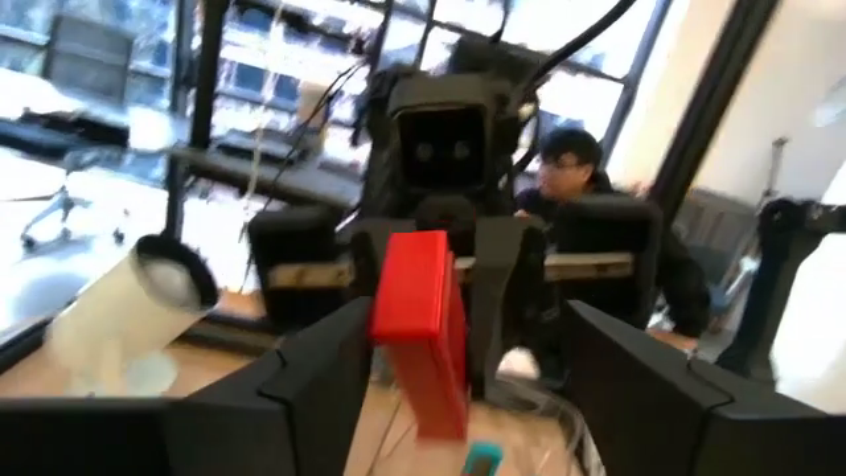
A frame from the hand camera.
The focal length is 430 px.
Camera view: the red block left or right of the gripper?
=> Left
